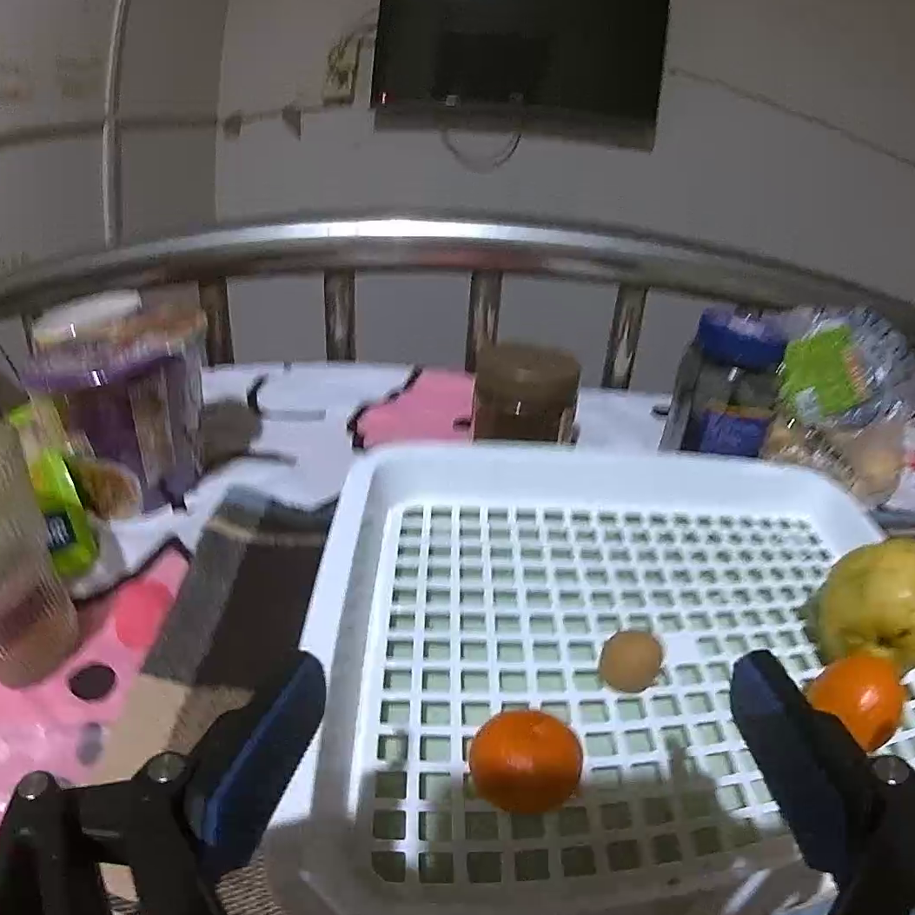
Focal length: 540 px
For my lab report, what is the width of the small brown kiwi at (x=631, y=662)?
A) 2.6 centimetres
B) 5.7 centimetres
A)
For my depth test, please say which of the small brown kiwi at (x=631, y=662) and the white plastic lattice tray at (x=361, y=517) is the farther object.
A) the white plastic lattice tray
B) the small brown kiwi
A)
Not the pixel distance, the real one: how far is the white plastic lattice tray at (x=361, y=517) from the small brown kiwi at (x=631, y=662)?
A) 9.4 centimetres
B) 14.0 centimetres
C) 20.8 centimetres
B)
